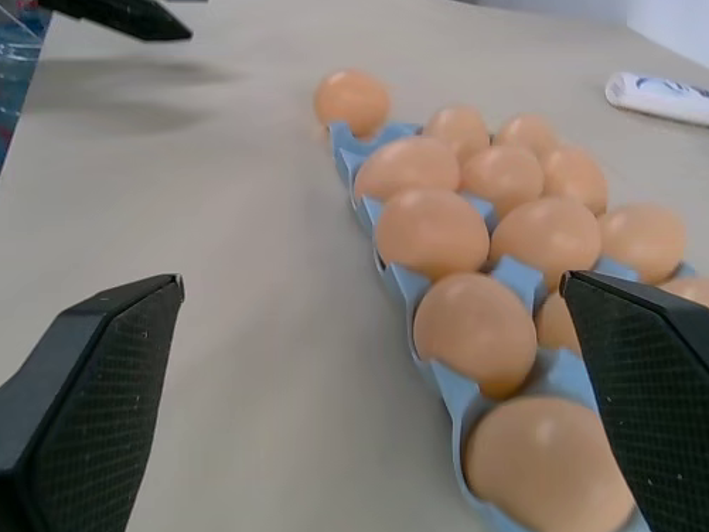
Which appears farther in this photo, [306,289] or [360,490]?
[306,289]

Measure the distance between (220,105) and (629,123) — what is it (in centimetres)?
37.0

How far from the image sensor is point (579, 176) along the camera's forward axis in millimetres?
288

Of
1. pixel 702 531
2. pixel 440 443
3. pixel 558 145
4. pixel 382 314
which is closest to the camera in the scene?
pixel 702 531

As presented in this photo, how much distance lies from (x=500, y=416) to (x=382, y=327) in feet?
0.248

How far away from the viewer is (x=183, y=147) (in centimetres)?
31.6

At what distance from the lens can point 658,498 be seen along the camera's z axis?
0.249 ft

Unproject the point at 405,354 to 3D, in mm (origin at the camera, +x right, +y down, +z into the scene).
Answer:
(20, 35, 226)

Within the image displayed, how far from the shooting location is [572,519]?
0.497ft

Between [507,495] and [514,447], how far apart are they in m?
0.013

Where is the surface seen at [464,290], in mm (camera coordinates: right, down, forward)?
(38, 8, 195)

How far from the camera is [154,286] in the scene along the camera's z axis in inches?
3.49

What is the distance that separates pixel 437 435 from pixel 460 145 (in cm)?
16.8

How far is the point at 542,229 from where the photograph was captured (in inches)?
9.34

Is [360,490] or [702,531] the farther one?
[360,490]

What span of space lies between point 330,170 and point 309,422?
6.93 inches

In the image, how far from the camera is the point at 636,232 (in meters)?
0.254

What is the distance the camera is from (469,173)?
27.9 cm

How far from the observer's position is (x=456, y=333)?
0.189 metres

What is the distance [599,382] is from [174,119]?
31.0cm

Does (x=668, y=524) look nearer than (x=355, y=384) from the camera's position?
Yes

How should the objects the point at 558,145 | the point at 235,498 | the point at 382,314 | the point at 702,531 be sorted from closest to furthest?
the point at 702,531 < the point at 235,498 < the point at 382,314 < the point at 558,145

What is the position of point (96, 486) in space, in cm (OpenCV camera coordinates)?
(-3.1, 2.7, 6.8)
